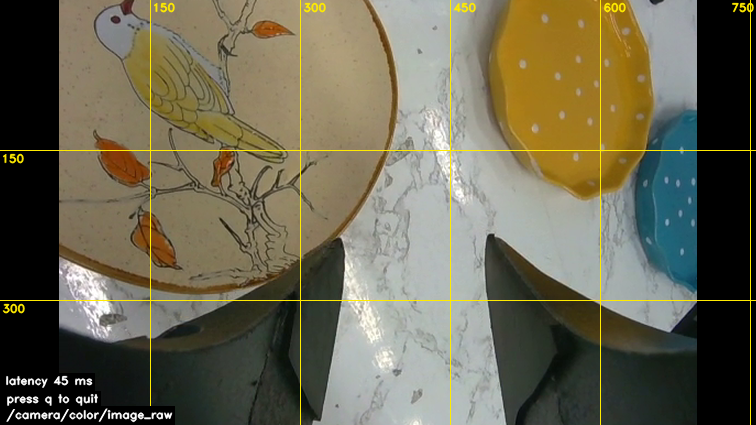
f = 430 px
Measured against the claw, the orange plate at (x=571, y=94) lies right.
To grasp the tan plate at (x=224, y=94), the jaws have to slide left.
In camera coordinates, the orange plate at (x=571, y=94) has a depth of 0.37 m.
